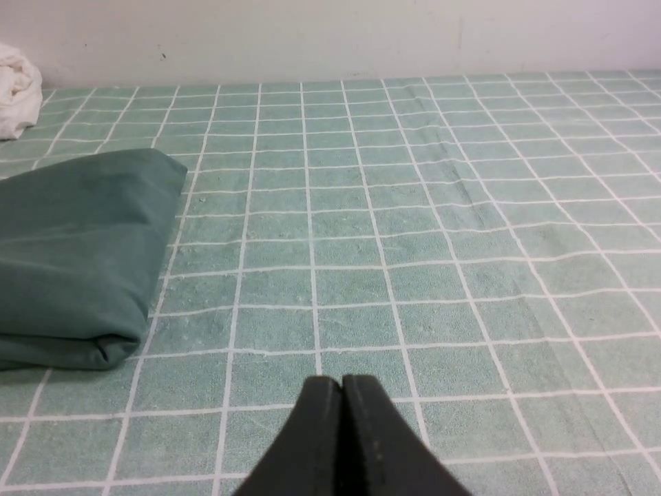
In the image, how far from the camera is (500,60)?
75.2 cm

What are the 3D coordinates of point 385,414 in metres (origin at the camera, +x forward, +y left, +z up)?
(0.097, -0.009, -0.026)

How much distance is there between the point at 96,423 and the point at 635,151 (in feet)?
1.65

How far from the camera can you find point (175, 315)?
385 mm

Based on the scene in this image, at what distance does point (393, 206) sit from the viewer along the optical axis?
497 mm

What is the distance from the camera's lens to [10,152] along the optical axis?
60.0 centimetres

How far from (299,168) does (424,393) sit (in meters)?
0.28

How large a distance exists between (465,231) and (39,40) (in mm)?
567

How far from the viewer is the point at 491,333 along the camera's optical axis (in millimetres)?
367

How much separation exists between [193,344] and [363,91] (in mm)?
449

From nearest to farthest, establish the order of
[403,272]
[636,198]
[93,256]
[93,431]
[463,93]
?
1. [93,431]
2. [93,256]
3. [403,272]
4. [636,198]
5. [463,93]

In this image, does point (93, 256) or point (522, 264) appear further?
point (522, 264)

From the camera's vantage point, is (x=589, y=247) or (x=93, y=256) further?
(x=589, y=247)

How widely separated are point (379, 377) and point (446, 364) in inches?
1.56

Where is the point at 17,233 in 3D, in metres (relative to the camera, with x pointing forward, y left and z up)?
(0.412, 0.207, 0.010)

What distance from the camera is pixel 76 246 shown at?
378mm

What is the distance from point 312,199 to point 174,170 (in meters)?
0.11

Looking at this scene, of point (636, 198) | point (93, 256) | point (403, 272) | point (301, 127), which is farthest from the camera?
point (301, 127)

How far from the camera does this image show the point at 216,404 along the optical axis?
1.065 ft

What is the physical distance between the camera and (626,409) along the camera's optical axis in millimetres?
317

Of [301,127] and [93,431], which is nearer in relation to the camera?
[93,431]

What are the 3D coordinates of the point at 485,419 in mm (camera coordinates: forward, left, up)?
(314, -78, -86)

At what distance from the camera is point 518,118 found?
25.33 inches
